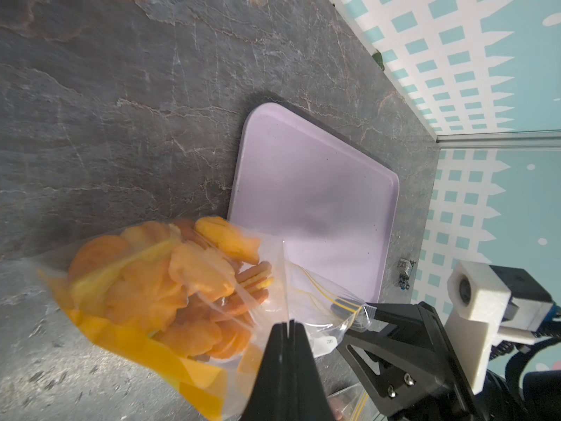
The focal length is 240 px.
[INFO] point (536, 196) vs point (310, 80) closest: point (310, 80)
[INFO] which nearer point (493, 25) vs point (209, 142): point (209, 142)
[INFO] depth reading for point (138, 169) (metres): 0.174
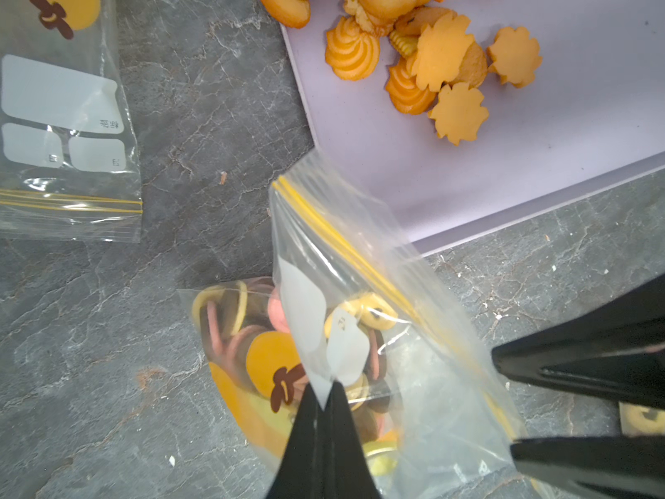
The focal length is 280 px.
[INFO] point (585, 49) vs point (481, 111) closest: point (481, 111)
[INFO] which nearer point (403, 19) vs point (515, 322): point (403, 19)
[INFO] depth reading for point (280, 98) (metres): 0.200
